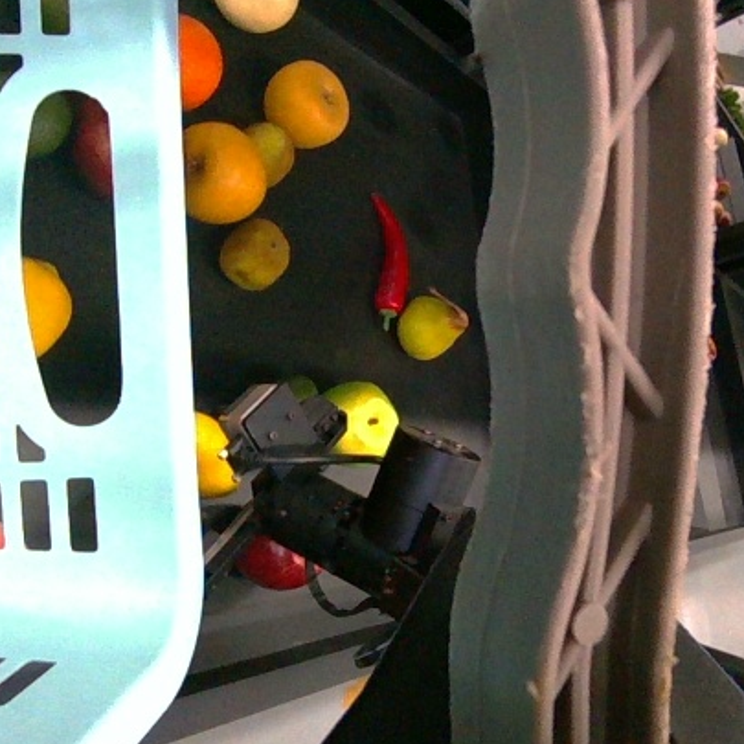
Horizontally speaking, is the red chilli between the orange at pixel (223, 162) and the left edge of the image?
(1) no
(2) yes
1
To list the red chilli ahead of the orange at pixel (223, 162) when naming things across the image from one edge to the other, which edge, right or left, do you begin at?
(1) left
(2) right
2
Which side of centre, right or left, is the only one the lemon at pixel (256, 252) is absent from?
(1) left
(2) right
2
Which way should the camera pan to bring the lemon to the middle of the frame: left or right?
(1) left
(2) right
1
